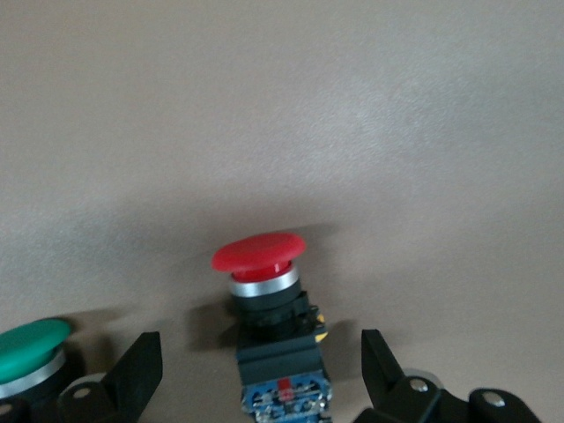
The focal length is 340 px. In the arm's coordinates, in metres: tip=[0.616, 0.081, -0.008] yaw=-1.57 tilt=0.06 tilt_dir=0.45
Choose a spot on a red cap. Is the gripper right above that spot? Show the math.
Red cap: pixel (259, 257)
Spot straight below the gripper: (261, 337)
Error right in the image ~ 0.002 m
Error up in the image ~ 0.043 m
Image right, in the arm's axes = (cos(yaw), sin(yaw)) = (cos(-1.57), sin(-1.57)) = (0.001, -1.000)
Image up, in the arm's axes = (-sin(yaw), cos(yaw)) = (1.000, 0.001)
Move = error right * image right + error up * image up = 0.002 * (0.001, -1.000) + 0.043 * (1.000, 0.001) = (0.043, -0.002) m
New position = tip + move = (0.616, 0.081) + (0.043, -0.002) = (0.659, 0.079) m
Length of the move = sqrt(0.043**2 + (-0.002)**2) = 0.043 m
Lined up (within 0.02 m)? 0.043 >= 0.02, so no
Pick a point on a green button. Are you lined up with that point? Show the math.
Green button: pixel (28, 345)
Spot straight below the gripper: (261, 337)
Error right in the image ~ -0.096 m
Error up in the image ~ 0.006 m (as if seen from straight overhead; perspective puts the point's pixel below the landing spot)
Image right, in the arm's axes = (cos(yaw), sin(yaw)) = (cos(-1.57), sin(-1.57)) = (0.001, -1.000)
Image up, in the arm's axes = (-sin(yaw), cos(yaw)) = (1.000, 0.001)
Move = error right * image right + error up * image up = -0.096 * (0.001, -1.000) + 0.006 * (1.000, 0.001) = (0.006, 0.096) m
New position = tip + move = (0.616, 0.081) + (0.006, 0.096) = (0.622, 0.177) m
Length of the move = sqrt(0.006**2 + 0.096**2) = 0.096 m
Lined up (within 0.02 m)? 0.096 >= 0.02, so no
